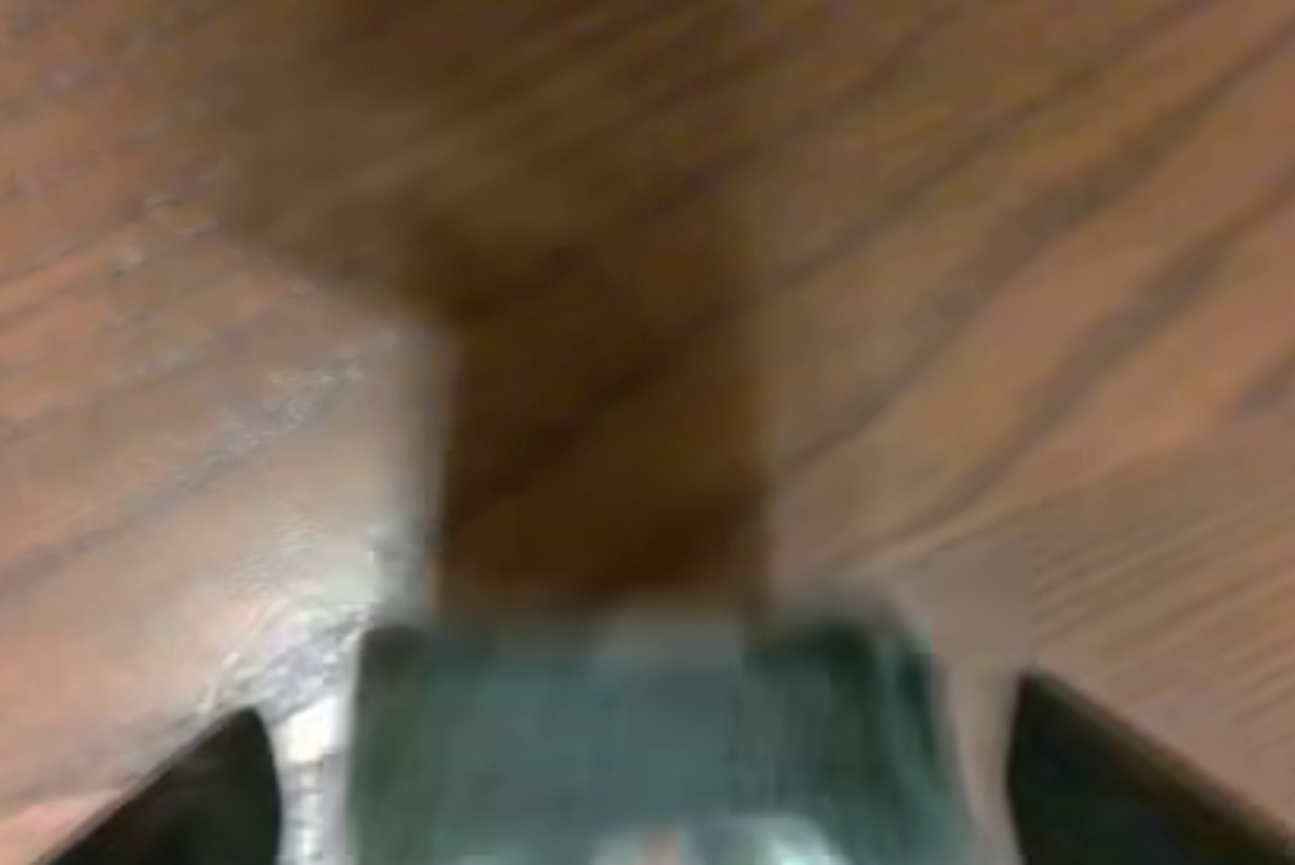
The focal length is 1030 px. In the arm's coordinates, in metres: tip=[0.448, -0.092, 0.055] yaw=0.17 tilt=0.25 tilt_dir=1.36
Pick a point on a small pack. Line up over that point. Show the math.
Small pack: at (644, 746)
Going straight down, the gripper lands at: (580, 552)
Offset right in the picture ≈ 0.008 m
Offset up in the picture ≈ -0.024 m
Picture right, in the arm's axes = (cos(yaw), sin(yaw)) = (cos(0.17), sin(0.17)) = (0.986, 0.169)
Picture up, in the arm's axes = (-sin(yaw), cos(yaw)) = (-0.169, 0.986)
Move = offset right · picture right + offset up · picture up = 0.008 · (0.986, 0.169) + (-0.024) · (-0.169, 0.986) = (0.012, -0.022) m
New position = tip + move = (0.448, -0.092) + (0.012, -0.022) = (0.460, -0.114) m
Distance to move = √(0.012² + (-0.022)²) = 0.025 m
Lined up before moving (within 0.02 m)? 0.025 ≥ 0.02, so no
